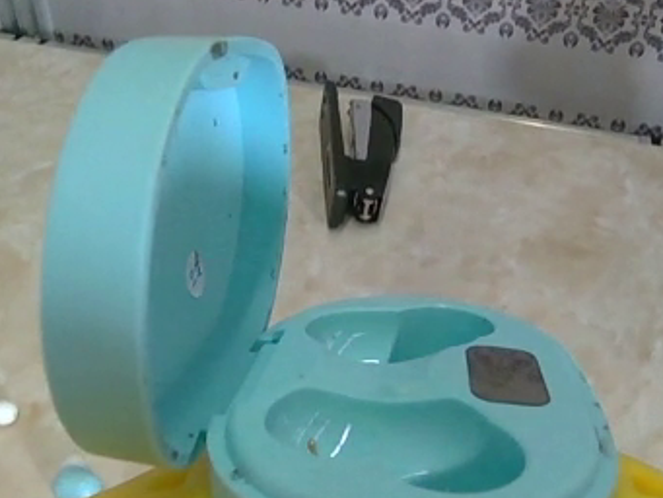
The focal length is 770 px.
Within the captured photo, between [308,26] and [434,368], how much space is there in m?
0.704

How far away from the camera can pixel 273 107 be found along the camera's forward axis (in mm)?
98

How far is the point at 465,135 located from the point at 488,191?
83mm

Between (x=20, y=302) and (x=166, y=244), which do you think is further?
(x=20, y=302)

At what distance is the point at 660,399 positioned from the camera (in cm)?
40.6

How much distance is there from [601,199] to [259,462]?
20.94 inches

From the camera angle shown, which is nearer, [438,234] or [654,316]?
[654,316]

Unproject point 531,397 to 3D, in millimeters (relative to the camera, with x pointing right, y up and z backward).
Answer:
(21, -15, -78)

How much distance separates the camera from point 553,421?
74 mm

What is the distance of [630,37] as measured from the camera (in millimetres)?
653

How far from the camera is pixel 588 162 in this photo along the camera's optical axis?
1.944 ft

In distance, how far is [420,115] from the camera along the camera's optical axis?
2.127 ft

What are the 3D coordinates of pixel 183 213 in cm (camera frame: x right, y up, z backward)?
(-1.5, 0.4, -8.2)

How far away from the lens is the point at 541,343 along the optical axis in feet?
0.304

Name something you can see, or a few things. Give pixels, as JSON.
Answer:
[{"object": "open light-blue plastic charging case", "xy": [399, 458]}]

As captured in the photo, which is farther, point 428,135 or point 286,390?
point 428,135

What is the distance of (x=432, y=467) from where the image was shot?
0.246ft

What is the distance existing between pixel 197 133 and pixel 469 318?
44 millimetres
